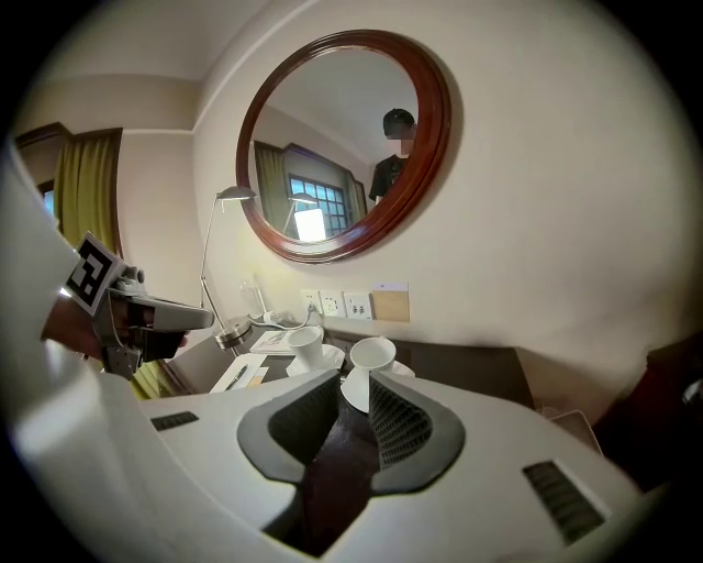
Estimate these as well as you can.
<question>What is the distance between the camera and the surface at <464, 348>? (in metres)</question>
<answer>0.366</answer>
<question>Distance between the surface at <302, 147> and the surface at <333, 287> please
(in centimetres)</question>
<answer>44.2</answer>
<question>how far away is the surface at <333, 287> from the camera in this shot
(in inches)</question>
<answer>20.7</answer>
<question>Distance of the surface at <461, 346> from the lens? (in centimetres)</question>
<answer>37.3</answer>
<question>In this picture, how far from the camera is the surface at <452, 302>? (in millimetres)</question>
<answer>369</answer>
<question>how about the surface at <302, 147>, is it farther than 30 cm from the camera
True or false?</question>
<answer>true</answer>
